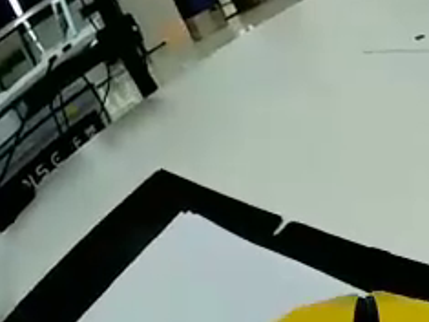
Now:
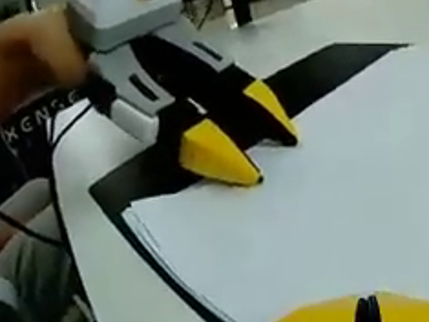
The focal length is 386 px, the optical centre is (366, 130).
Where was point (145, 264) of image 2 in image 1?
out of view
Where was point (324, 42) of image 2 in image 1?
[154, 169]
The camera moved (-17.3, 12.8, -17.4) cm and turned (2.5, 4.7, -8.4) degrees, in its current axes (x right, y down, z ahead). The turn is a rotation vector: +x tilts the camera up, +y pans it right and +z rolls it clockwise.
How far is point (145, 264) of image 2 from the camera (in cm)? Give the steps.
Match in image 1: out of view, so can't triangulate
Depth by eye ≈ 16.3 cm
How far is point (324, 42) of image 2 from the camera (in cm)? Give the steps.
Match in image 1: (154, 169)
Lens distortion: too large to triangulate
Depth by eye ≈ 47.2 cm
